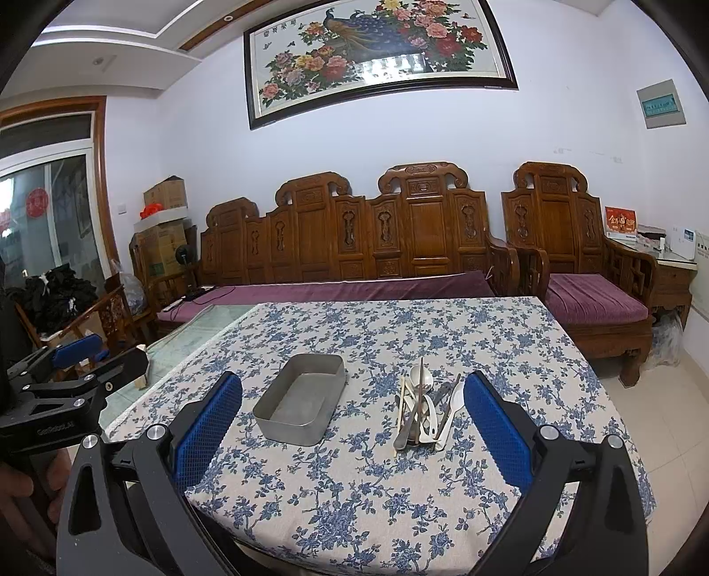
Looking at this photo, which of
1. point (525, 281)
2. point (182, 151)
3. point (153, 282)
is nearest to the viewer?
point (525, 281)

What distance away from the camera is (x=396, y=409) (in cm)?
46.4

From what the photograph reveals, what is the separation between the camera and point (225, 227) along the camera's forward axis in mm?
1891

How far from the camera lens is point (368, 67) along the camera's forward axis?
1.254 meters

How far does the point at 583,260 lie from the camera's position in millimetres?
1160

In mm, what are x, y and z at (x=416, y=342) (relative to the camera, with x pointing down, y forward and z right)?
(109, 668, 159)

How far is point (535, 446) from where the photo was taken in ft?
0.204

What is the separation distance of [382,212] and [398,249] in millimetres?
237

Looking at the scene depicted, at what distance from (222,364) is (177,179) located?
2.087m

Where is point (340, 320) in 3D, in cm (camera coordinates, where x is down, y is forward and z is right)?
(6.7, 85.2, -3.7)

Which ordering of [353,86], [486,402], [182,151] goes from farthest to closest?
[182,151] > [353,86] > [486,402]

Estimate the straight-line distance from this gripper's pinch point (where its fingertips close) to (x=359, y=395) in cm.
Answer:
41.6

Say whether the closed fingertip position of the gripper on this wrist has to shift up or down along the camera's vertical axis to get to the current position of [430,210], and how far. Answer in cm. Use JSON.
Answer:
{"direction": "up", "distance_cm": 53.6}

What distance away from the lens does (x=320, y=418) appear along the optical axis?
16.42 inches

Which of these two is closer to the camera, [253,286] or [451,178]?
[451,178]

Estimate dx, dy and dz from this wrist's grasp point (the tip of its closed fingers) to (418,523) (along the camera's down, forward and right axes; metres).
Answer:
(0.245, 0.120, 0.081)

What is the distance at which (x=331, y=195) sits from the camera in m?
1.615

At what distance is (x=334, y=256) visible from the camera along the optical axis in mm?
1651

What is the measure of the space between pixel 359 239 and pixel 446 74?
3.946ft

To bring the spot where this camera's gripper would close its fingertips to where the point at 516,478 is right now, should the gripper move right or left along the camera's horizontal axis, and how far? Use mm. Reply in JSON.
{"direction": "right", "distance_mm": 51}

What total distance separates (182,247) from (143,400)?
5.150ft

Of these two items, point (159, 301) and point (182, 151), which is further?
point (182, 151)

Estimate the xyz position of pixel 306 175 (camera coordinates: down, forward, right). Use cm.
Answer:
(-80.6, 163.4, -29.9)

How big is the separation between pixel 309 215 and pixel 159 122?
2063mm

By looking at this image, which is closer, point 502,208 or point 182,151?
point 502,208

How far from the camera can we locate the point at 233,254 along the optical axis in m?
1.895

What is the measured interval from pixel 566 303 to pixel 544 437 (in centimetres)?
110.6
